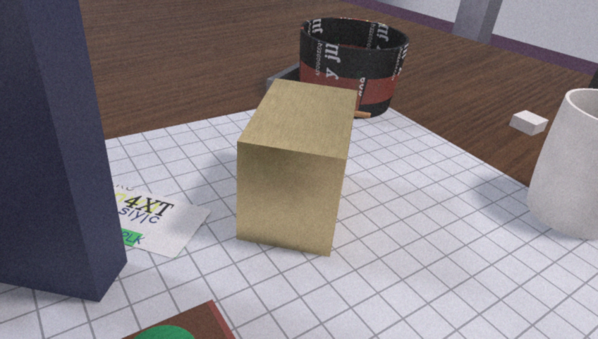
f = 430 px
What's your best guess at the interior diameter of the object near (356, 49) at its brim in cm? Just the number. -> 11.3
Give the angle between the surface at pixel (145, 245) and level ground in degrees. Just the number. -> 1
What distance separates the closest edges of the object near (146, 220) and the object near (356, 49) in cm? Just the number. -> 20.1
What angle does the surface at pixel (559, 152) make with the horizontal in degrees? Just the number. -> 88
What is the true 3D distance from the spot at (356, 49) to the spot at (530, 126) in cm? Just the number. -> 21.9
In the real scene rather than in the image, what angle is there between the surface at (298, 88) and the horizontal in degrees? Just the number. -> 0
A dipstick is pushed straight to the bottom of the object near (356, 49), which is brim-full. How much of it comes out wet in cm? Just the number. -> 7.2
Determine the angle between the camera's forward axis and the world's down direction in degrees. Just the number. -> 57
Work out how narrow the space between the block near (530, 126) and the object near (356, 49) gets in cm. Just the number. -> 13.7
